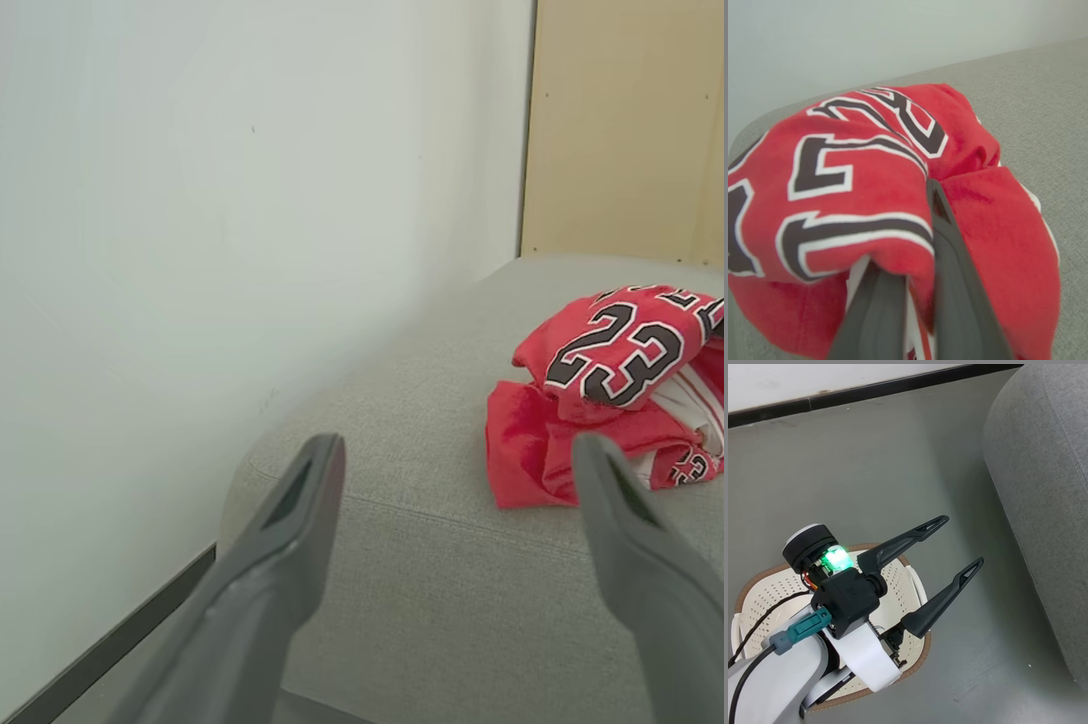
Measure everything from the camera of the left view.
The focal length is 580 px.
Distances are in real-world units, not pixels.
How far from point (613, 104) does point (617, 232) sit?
41.1 cm

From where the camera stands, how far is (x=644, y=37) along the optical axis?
5.677 feet

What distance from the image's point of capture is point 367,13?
3.328 feet

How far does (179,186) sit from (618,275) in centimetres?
72.0

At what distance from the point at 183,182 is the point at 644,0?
1696 millimetres

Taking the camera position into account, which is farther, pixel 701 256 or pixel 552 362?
pixel 701 256

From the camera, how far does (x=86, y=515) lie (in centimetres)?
71.3

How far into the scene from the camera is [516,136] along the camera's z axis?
181.9 cm

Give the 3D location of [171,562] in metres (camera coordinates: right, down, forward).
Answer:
(-0.264, 0.282, 0.837)

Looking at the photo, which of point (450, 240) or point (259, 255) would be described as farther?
point (450, 240)

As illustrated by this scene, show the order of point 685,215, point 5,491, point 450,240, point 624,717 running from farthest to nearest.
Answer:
point 685,215 > point 450,240 > point 5,491 > point 624,717

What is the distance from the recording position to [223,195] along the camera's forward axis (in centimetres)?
81.2

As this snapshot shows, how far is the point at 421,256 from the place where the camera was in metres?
1.352

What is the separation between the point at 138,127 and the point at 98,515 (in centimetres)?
44.7

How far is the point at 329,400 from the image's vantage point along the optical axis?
0.606m

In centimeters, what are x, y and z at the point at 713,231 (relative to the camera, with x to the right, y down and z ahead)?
(118.2, -45.3, 179.6)

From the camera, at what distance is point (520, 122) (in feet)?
5.983

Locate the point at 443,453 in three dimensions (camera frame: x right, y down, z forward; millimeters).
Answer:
(71, 79, 488)

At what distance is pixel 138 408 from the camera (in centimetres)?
75.4

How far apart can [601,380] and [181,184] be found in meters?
0.584

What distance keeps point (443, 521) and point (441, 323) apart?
1.308 ft

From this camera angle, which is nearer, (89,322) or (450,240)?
(89,322)

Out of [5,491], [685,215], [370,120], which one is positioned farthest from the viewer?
[685,215]
